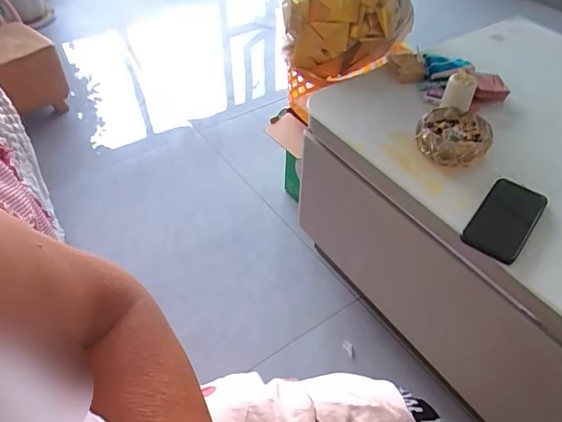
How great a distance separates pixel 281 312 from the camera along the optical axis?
1.070 metres

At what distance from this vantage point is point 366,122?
96.1cm

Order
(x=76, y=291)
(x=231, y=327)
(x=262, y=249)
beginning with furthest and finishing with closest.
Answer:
(x=262, y=249), (x=231, y=327), (x=76, y=291)

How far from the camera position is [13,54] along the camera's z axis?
1.617 meters

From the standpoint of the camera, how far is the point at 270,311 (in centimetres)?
107.7

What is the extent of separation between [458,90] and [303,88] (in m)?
0.383

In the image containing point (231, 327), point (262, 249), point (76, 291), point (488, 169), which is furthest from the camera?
point (262, 249)

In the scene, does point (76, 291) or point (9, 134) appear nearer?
point (76, 291)

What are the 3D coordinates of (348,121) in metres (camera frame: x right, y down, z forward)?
(0.145, -0.190, 0.955)

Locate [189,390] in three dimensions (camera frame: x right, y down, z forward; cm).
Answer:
(-5.4, 10.6, 26.2)

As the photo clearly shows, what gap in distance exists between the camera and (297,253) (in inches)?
45.87

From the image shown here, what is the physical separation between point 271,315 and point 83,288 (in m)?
0.836

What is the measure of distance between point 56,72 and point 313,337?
1.268m

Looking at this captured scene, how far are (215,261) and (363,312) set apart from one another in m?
0.458

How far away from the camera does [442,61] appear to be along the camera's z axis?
923mm

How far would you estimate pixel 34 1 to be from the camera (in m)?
2.166

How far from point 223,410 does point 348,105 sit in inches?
27.51

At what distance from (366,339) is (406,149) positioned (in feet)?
1.396

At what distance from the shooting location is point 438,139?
2.403ft

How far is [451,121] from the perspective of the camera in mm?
786

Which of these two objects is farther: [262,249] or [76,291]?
[262,249]

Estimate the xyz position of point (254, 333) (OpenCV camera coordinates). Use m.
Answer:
(-0.063, 0.287, 1.044)

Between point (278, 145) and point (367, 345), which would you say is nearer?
point (367, 345)
